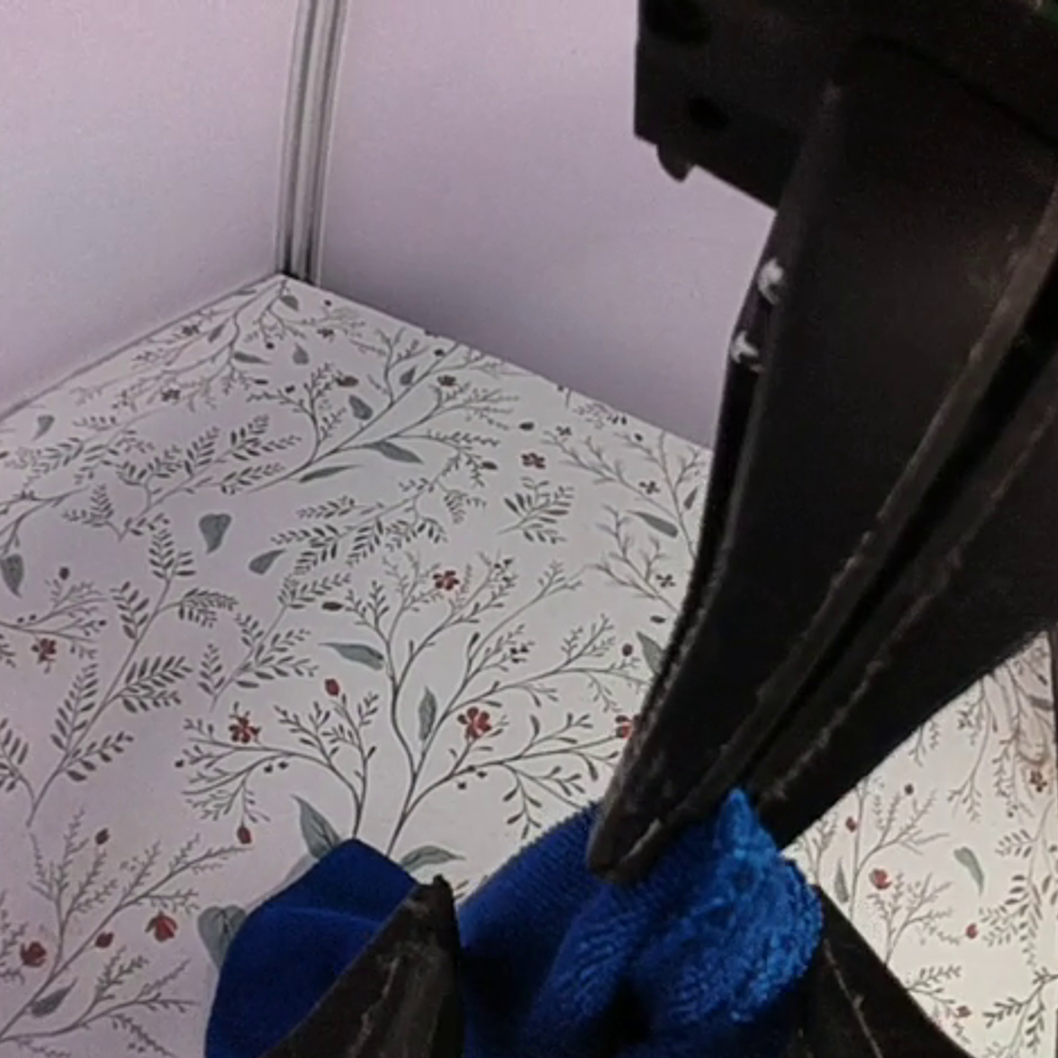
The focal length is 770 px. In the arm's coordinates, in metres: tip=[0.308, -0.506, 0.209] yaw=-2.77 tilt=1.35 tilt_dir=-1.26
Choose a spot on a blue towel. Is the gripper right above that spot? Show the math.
Blue towel: at (659, 980)
Spot straight below the gripper: (617, 918)
Error right in the image ≈ 0.000 m
Error up in the image ≈ -0.015 m
Image right, in the arm's axes = (cos(yaw), sin(yaw)) = (cos(-2.77), sin(-2.77)) = (-0.932, -0.363)
Image up, in the arm's axes = (-sin(yaw), cos(yaw)) = (0.363, -0.932)
Move = error right × image right + error up × image up = 0.000 × (-0.932, -0.363) + (-0.015) × (0.363, -0.932) = (-0.005, 0.014) m
Target = tip + move = (0.308, -0.506) + (-0.005, 0.014) = (0.303, -0.492) m
Distance to move = √((-0.005)² + 0.014²) = 0.015 m
Lined up (within 0.02 m)? 0.015 < 0.02, so yes
